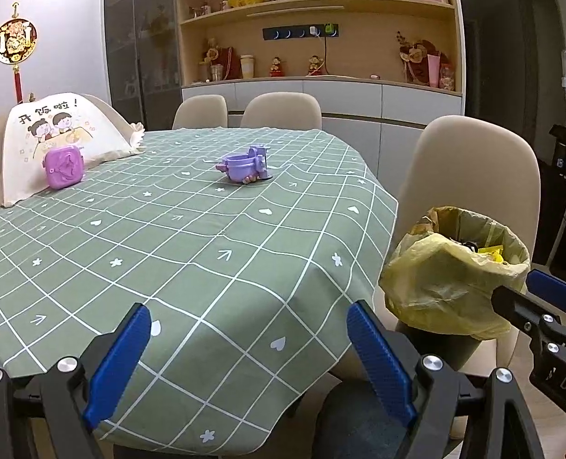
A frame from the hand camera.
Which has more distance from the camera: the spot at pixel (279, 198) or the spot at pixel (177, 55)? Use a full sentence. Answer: Of the spot at pixel (177, 55) and the spot at pixel (279, 198), the one sitting further away is the spot at pixel (177, 55).
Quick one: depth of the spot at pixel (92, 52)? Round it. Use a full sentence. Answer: The camera is separated from the spot at pixel (92, 52) by 1.6 metres.
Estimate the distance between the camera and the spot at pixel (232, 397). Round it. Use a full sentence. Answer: In this image, the depth of the spot at pixel (232, 397) is roughly 0.2 metres.
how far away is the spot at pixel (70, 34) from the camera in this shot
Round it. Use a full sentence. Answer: The spot at pixel (70, 34) appears at a camera distance of 1.3 metres.
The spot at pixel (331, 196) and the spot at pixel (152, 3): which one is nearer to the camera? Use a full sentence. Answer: Of the spot at pixel (331, 196) and the spot at pixel (152, 3), the one in front from the camera's view is the spot at pixel (331, 196).
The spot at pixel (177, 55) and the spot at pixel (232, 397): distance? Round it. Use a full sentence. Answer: The actual distance between the spot at pixel (177, 55) and the spot at pixel (232, 397) is close to 2.0 metres.
